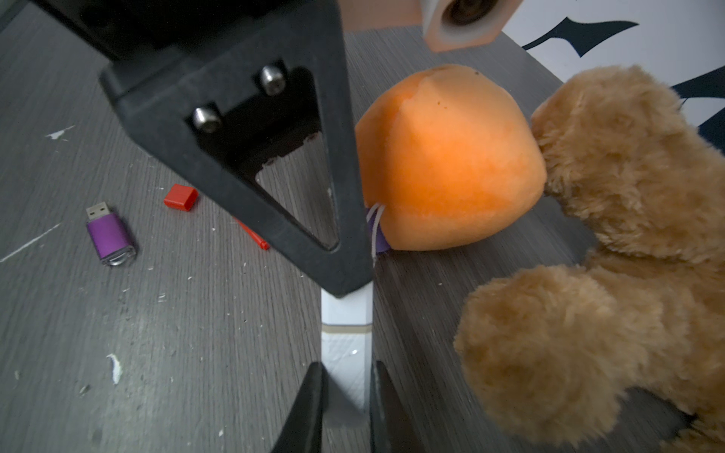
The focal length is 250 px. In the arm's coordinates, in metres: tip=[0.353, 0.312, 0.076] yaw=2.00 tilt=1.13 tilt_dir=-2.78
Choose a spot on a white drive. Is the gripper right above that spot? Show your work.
White drive: pixel (344, 329)
Going straight down, the gripper lands at: (350, 373)
Gap right in the picture ≈ -0.004 m
Gap up in the picture ≈ 0.010 m
Picture right, in the arm's axes = (cos(yaw), sin(yaw)) = (cos(2.00), sin(2.00)) = (-0.416, 0.909)
Picture up, in the arm's axes = (-sin(yaw), cos(yaw)) = (-0.909, -0.416)
Move = gap right × picture right + gap up × picture up = -0.004 × (-0.416, 0.909) + 0.010 × (-0.909, -0.416) = (-0.007, -0.008) m
Goal = tip + move = (0.353, 0.312) + (-0.007, -0.008) = (0.346, 0.304) m
Length of the move = √((-0.007)² + (-0.008)²) = 0.011 m
Lined up (within 0.02 m)? 0.011 < 0.02, so yes
